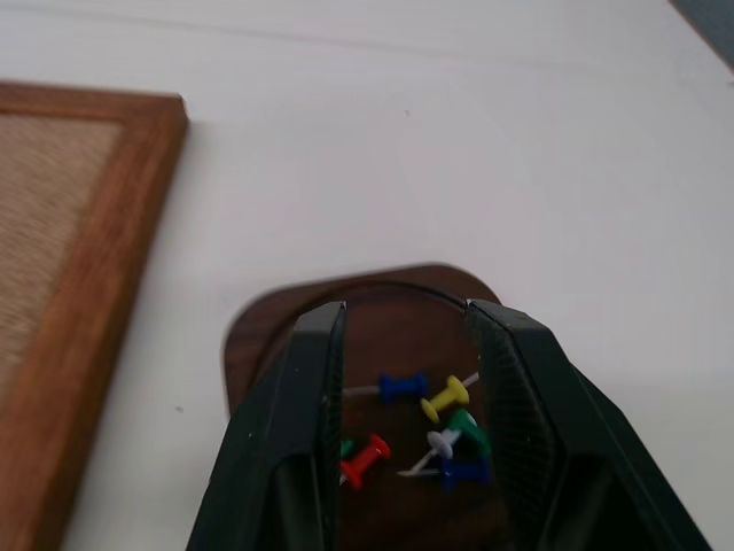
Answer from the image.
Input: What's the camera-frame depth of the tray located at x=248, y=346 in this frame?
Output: About 126 mm.
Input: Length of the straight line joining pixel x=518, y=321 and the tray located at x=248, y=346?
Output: About 76 mm.
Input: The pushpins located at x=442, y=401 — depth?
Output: About 132 mm.
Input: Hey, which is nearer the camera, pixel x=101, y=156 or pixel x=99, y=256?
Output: Pixel x=99, y=256.
